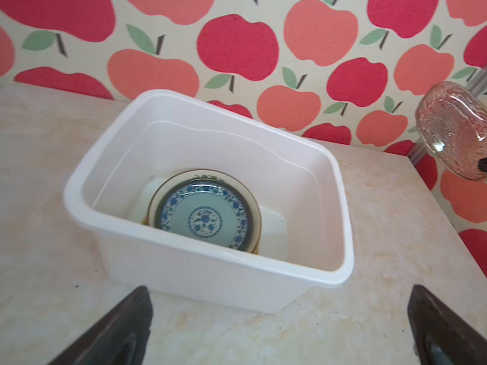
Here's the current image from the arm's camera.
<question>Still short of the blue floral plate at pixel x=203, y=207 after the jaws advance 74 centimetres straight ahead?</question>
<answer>No</answer>
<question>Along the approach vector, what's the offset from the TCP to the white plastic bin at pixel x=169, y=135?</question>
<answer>About 35.1 centimetres, forward only.</answer>
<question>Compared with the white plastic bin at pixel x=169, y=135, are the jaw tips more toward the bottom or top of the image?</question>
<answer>The jaw tips are closer to the bottom edge than the white plastic bin at pixel x=169, y=135.</answer>
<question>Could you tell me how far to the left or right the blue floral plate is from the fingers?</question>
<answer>Estimate: 12.7 centimetres to the left.</answer>
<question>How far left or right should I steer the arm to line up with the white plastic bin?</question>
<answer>Something like 18.3 centimetres to the left.</answer>
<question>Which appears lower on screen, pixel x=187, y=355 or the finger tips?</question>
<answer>In the camera image, pixel x=187, y=355 appears lower than the finger tips.</answer>
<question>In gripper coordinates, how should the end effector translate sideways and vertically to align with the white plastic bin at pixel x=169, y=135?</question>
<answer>It's 18.3 centimetres to the left and 9.6 centimetres down in the gripper's frame.</answer>
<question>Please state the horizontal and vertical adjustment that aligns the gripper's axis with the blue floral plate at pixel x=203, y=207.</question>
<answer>To line the gripper up with the blue floral plate at pixel x=203, y=207 in its own frame, it should move 12.7 centimetres to the left and 20.0 centimetres down.</answer>
